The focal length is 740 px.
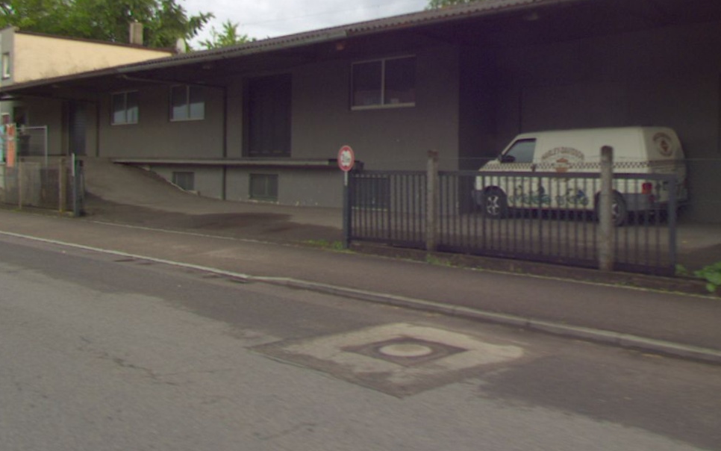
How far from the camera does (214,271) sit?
1212 centimetres

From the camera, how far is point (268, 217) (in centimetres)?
1997

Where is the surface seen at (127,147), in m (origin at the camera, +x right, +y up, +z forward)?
(-9.22, 3.08, 30.71)

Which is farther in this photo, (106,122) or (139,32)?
(139,32)

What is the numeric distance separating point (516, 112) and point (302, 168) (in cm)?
641

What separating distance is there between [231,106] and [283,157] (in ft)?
10.0

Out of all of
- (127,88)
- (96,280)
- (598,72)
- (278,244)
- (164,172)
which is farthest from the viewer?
(164,172)

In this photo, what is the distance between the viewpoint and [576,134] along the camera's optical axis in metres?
14.6

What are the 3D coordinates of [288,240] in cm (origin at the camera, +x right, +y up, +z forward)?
(-140, -28, 1516)

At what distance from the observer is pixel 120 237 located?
17561mm

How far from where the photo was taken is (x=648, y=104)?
602 inches

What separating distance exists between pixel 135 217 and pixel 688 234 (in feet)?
49.5

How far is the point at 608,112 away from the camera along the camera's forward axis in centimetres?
1606

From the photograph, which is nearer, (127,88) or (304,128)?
(304,128)

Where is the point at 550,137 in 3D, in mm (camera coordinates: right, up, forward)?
(3948, 1768, 15031)

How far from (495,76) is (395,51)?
8.84 ft

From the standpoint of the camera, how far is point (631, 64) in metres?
15.5

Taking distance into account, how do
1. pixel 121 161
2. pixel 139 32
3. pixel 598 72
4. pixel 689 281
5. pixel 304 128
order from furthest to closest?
pixel 139 32, pixel 121 161, pixel 304 128, pixel 598 72, pixel 689 281

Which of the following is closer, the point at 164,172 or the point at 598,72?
the point at 598,72

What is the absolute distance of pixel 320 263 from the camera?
12.2m

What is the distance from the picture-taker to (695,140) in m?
14.5

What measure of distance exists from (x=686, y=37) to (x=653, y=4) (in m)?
1.09

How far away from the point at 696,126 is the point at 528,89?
433 centimetres
